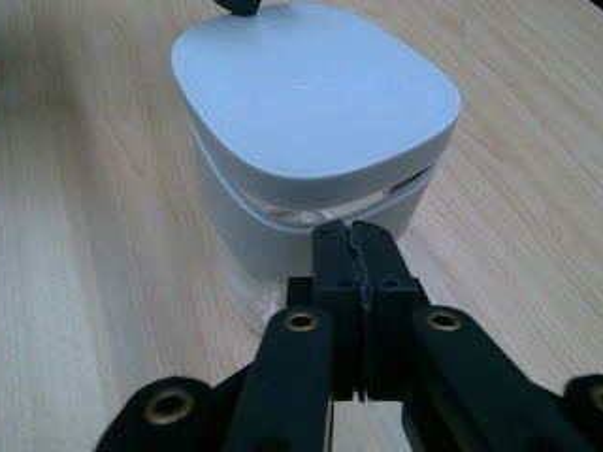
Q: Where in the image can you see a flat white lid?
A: column 311, row 89
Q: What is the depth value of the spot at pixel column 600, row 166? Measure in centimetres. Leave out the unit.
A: 29.0
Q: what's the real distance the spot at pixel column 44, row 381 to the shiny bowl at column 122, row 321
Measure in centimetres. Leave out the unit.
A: Not in this picture.
